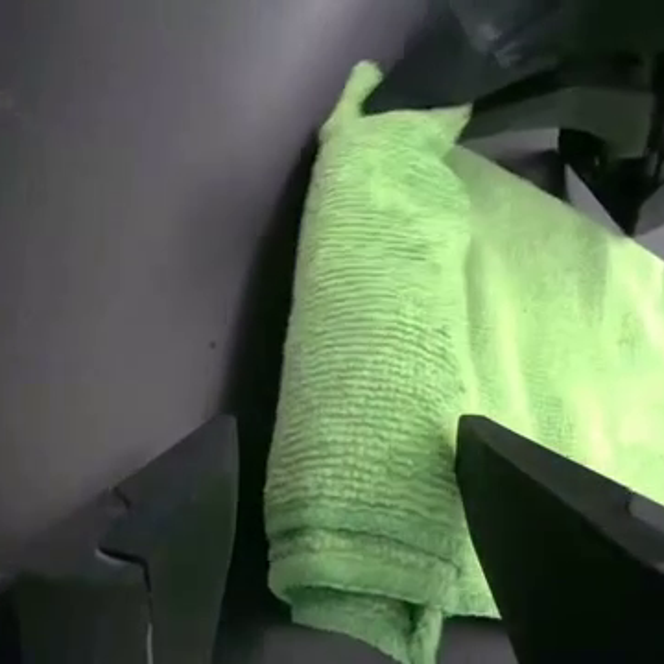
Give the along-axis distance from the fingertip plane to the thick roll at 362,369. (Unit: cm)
1.6
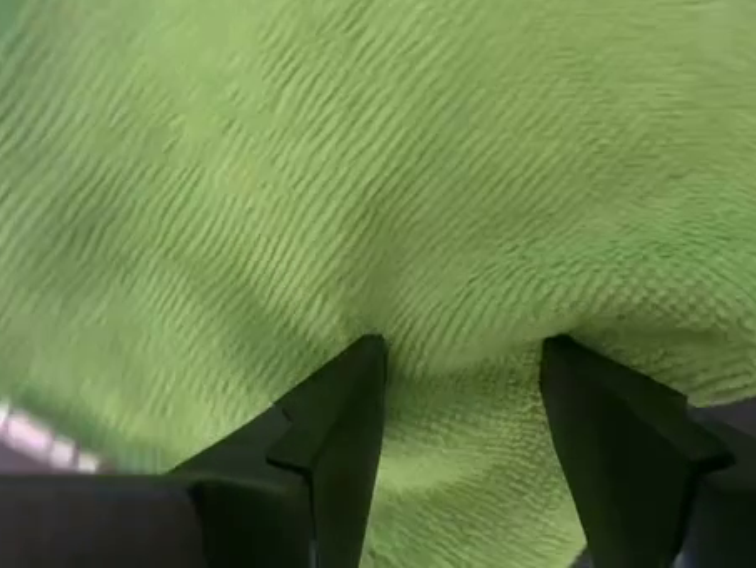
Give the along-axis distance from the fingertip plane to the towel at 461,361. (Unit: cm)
0.7
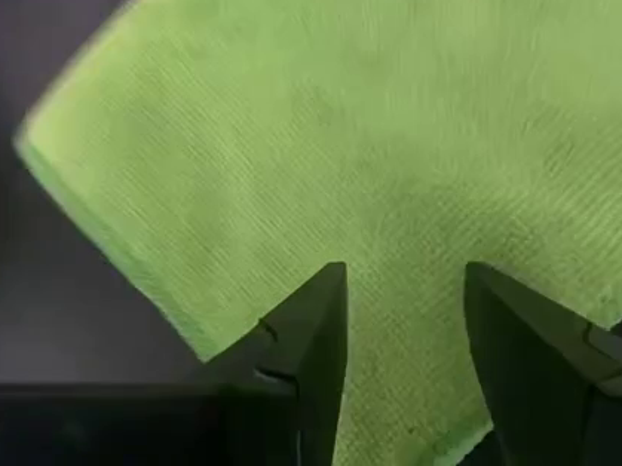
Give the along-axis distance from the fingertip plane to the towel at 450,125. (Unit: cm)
4.1
